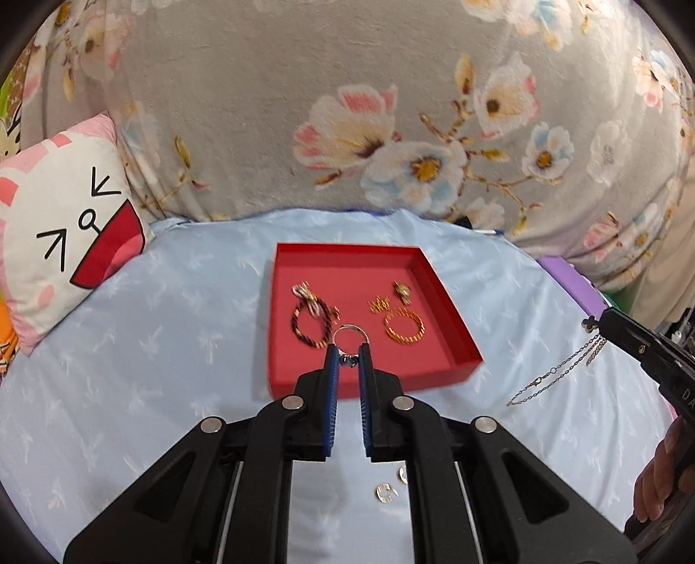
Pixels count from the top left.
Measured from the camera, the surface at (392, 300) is 41 centimetres away.
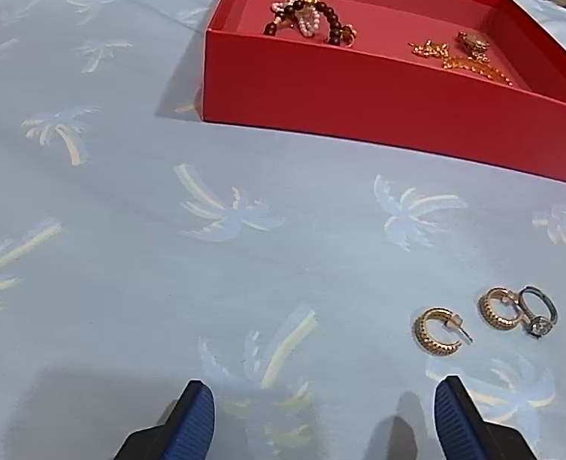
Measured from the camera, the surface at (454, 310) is 16 centimetres away.
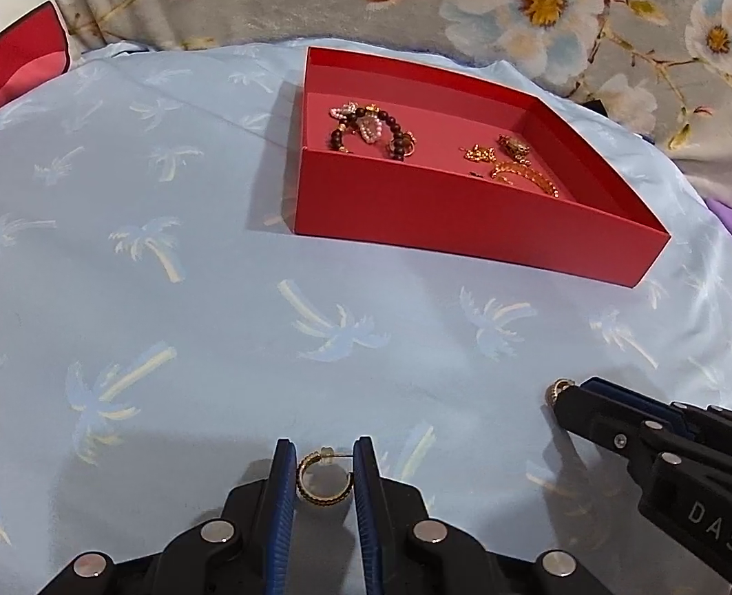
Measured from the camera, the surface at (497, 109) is 40 centimetres away.
